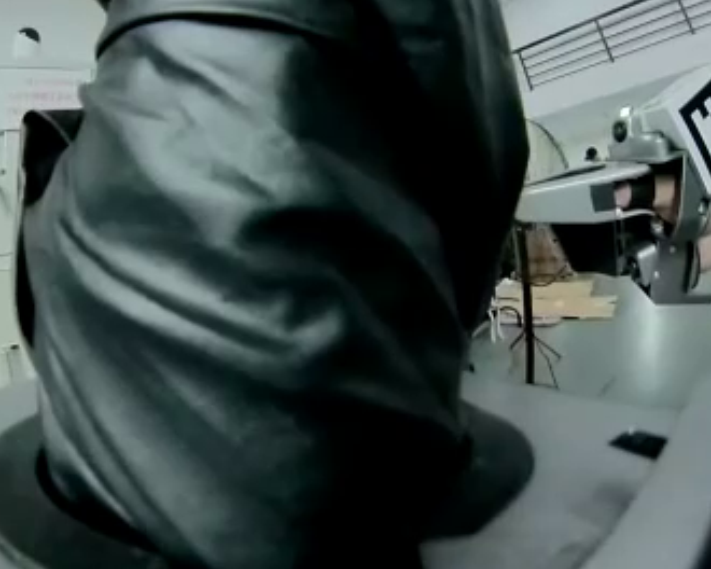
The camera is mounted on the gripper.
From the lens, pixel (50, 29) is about 588mm away.
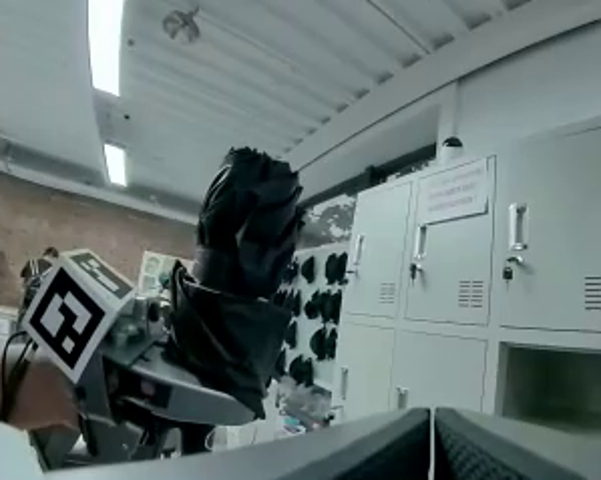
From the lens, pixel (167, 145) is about 3457mm away.
